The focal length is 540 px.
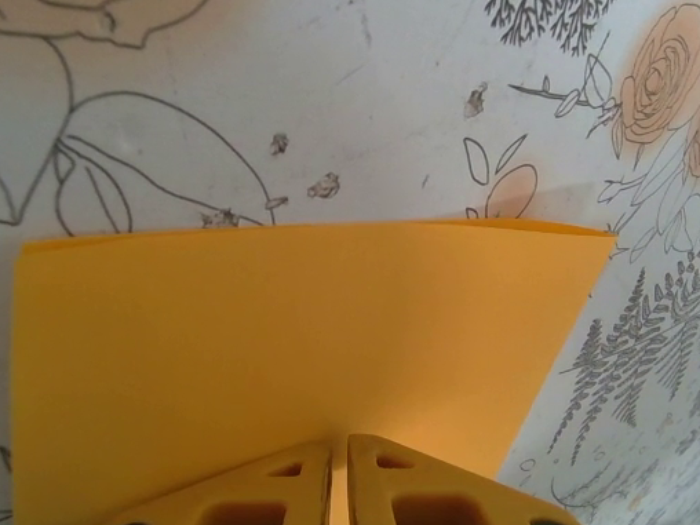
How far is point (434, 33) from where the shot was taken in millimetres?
67

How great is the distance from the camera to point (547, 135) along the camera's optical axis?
9.1cm

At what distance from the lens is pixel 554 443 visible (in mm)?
163

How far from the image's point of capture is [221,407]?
71 millimetres

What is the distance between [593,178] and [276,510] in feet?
0.271

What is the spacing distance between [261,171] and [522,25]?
0.043m

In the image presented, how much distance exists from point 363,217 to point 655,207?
0.090 meters

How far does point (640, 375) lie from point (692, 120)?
0.096 metres

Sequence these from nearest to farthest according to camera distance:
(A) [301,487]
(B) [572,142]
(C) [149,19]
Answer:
1. (C) [149,19]
2. (A) [301,487]
3. (B) [572,142]

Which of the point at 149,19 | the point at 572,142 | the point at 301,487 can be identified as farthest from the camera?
the point at 572,142

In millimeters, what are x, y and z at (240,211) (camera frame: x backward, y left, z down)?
(-61, 12, -6)

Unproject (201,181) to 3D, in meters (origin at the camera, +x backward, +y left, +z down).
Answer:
(-0.057, 0.016, -0.009)

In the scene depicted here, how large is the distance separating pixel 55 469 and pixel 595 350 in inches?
5.28

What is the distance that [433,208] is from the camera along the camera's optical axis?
0.081 m

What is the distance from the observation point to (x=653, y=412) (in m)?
0.220

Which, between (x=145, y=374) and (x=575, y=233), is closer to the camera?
(x=145, y=374)

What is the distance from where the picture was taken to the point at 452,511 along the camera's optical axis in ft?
0.236

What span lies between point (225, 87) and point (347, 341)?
0.041m

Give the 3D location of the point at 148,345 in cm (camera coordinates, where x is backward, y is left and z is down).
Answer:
(-6.0, 2.3, 0.9)

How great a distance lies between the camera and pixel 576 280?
0.113m

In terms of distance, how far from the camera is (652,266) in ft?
0.480

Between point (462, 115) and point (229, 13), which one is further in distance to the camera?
point (462, 115)

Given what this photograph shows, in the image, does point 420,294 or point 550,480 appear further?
point 550,480
